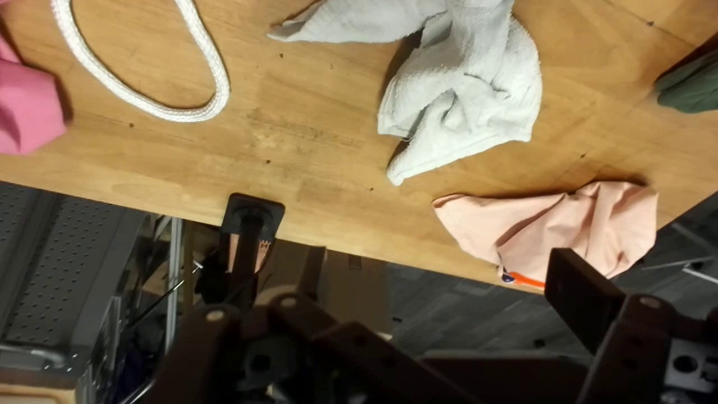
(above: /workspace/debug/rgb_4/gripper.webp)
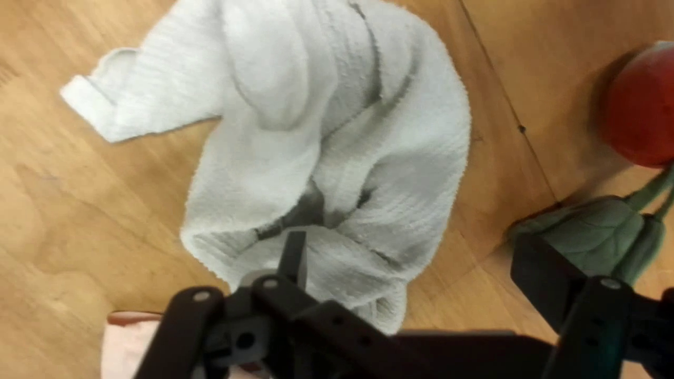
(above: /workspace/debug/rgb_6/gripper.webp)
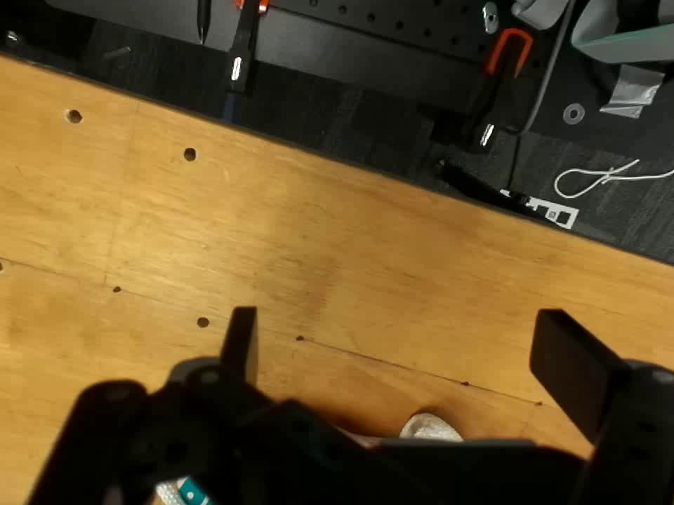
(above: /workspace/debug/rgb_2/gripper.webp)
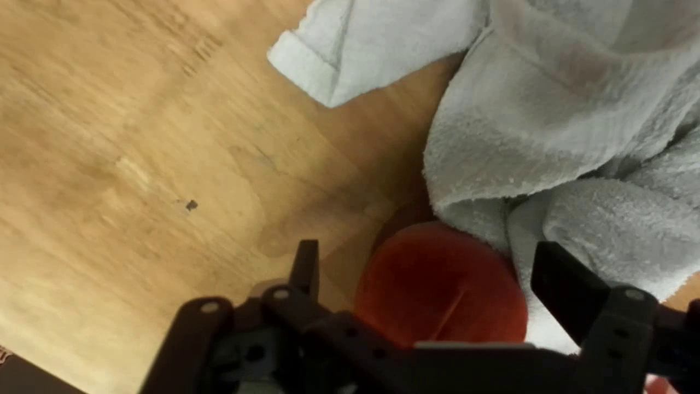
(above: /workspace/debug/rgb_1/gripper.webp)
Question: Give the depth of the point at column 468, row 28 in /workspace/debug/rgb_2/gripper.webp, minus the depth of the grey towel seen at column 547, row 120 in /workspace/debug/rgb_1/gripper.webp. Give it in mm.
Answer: 309 mm.

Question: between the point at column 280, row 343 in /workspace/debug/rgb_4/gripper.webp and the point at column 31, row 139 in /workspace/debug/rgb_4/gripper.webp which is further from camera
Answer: The point at column 31, row 139 in /workspace/debug/rgb_4/gripper.webp.

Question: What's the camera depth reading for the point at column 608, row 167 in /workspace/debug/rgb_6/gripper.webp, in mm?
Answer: 292 mm.

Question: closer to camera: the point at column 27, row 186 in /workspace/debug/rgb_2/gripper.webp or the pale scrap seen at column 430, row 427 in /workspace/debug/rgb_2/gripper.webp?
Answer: The point at column 27, row 186 in /workspace/debug/rgb_2/gripper.webp.

